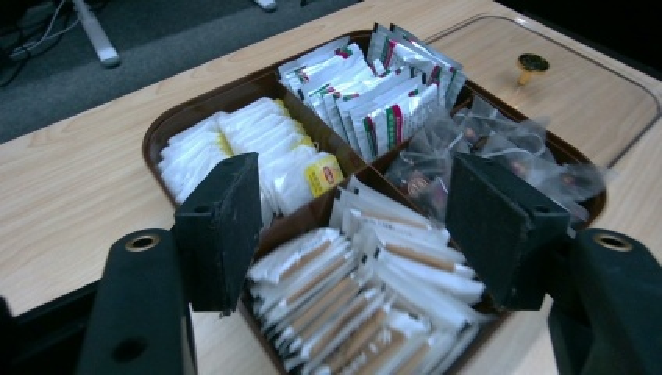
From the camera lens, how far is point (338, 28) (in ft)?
1.476

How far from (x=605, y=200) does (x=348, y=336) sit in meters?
0.195

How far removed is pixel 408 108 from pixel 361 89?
0.044 metres

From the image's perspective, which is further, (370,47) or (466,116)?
(370,47)

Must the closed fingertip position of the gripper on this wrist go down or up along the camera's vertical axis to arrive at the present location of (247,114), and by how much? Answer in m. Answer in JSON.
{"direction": "up", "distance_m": 0.057}

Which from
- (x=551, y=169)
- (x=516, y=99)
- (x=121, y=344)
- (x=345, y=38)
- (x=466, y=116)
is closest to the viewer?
(x=121, y=344)

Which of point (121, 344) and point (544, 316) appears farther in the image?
point (544, 316)

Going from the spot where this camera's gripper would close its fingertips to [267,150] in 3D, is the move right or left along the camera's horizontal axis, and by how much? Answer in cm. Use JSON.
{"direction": "left", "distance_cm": 5.5}

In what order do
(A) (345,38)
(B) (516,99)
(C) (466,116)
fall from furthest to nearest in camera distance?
1. (B) (516,99)
2. (A) (345,38)
3. (C) (466,116)

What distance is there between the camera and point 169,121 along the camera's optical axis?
0.260 metres

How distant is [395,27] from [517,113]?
0.133 metres

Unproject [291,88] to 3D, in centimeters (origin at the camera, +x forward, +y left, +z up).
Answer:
(28.8, 3.4, 8.5)

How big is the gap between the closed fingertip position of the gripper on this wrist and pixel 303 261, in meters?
0.121

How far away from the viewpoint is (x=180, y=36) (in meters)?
1.573

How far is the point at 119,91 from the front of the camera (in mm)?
1337

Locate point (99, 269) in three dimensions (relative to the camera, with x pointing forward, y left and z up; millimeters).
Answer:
(248, 171, -60)

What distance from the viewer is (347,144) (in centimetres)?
25.7

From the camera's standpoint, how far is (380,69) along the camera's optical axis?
310mm

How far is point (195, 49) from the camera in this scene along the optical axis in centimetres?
151.9

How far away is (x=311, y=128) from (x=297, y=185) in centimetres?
5.8

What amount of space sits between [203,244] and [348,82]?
250 millimetres

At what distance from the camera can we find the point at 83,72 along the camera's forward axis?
1391 mm

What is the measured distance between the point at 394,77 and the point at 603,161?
0.225m

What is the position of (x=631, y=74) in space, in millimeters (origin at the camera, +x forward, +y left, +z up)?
(409, -365, 138)

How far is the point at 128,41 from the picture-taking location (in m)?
1.533

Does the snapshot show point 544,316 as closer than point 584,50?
Yes

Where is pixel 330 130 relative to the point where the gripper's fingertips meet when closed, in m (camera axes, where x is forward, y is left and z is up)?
(0.160, 0.006, 0.041)
